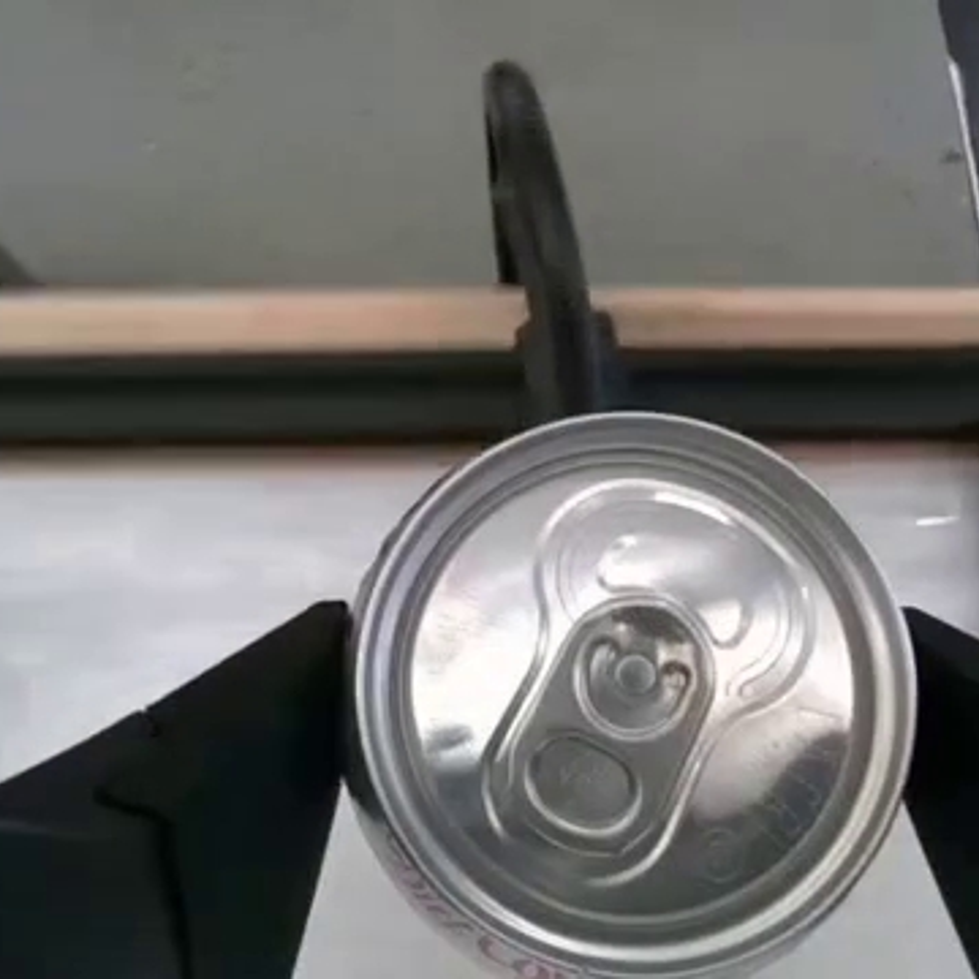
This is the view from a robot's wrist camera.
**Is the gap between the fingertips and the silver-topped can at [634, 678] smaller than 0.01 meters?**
no

